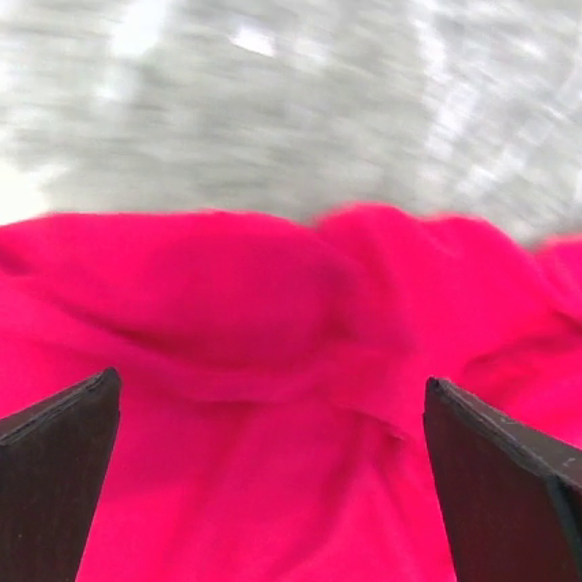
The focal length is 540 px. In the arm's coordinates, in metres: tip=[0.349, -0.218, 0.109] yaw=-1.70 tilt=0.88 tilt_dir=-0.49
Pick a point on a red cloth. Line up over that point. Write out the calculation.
Red cloth: at (267, 517)
Spot straight below the gripper: (200, 350)
Error right in the picture ≈ 0.035 m
Error up in the picture ≈ -0.083 m
Picture right, in the arm's axes = (cos(yaw), sin(yaw)) = (cos(-1.70), sin(-1.70)) = (-0.129, -0.992)
Picture up, in the arm's axes = (-sin(yaw), cos(yaw)) = (0.992, -0.129)
Move = error right * picture right + error up * picture up = 0.035 * (-0.129, -0.992) + (-0.083) * (0.992, -0.129) = (-0.087, -0.024) m
Target = tip + move = (0.349, -0.218) + (-0.087, -0.024) = (0.262, -0.242) m
Distance to move = sqrt((-0.087)^2 + (-0.024)^2) = 0.090 m
Lined up to begin with (within 0.02 m)? 0.090 >= 0.02, so no
